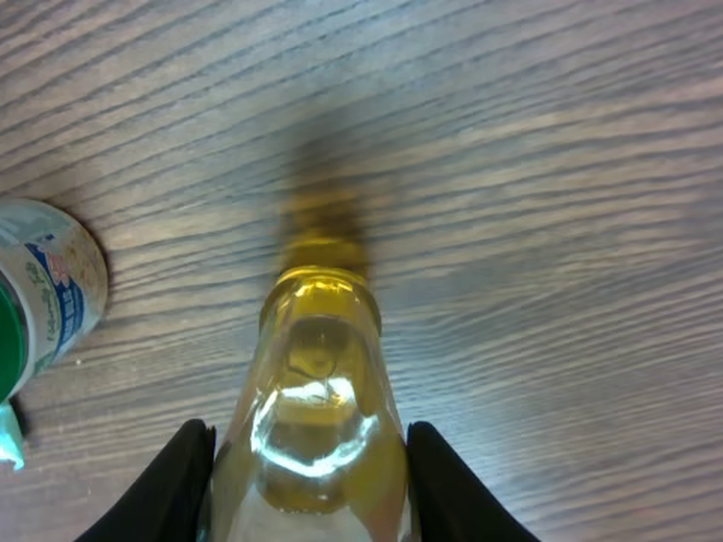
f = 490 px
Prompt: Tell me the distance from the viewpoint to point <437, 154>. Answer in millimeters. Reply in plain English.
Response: The camera sees point <437, 154> at a depth of 195 millimeters.

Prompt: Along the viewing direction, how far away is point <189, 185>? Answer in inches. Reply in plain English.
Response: The distance between the lens and point <189, 185> is 7.7 inches.

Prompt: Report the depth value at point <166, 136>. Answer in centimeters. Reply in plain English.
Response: The depth of point <166, 136> is 18.9 centimeters.

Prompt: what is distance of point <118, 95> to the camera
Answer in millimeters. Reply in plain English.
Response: The distance between the lens and point <118, 95> is 184 millimeters.

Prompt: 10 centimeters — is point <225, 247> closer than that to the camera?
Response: no

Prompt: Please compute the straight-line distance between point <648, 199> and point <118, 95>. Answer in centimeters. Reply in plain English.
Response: The actual distance between point <648, 199> and point <118, 95> is close to 21.4 centimeters.

